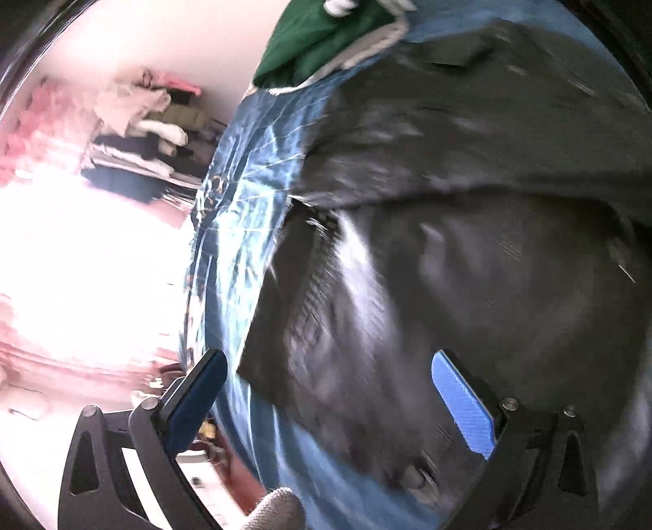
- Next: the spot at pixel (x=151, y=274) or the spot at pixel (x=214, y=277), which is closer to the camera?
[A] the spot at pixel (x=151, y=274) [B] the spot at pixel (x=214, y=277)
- [B] the spot at pixel (x=214, y=277)
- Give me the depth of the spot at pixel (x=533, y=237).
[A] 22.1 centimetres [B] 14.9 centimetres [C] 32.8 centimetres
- [B] 14.9 centimetres
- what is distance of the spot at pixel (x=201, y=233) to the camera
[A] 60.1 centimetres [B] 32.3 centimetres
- [A] 60.1 centimetres
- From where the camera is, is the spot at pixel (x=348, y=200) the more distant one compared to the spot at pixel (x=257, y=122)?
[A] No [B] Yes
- [A] No
